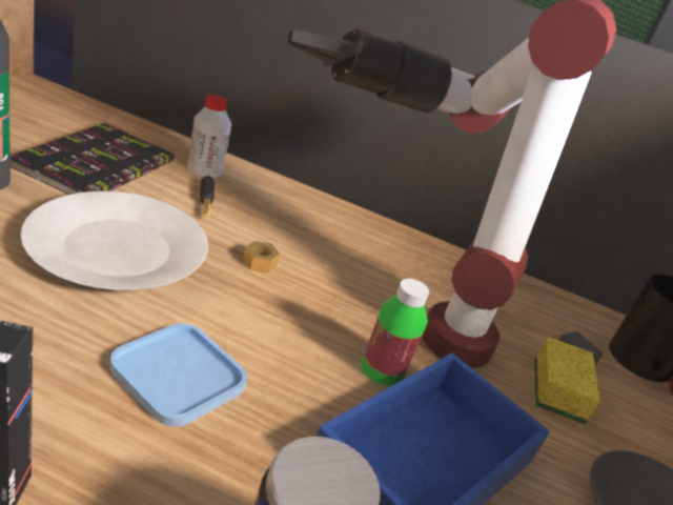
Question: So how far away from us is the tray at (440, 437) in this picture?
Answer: The depth is 0.639 m.

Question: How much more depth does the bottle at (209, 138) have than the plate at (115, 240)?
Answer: Depth difference is 0.168 m.

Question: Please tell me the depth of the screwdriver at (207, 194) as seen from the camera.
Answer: 0.896 m from the camera.

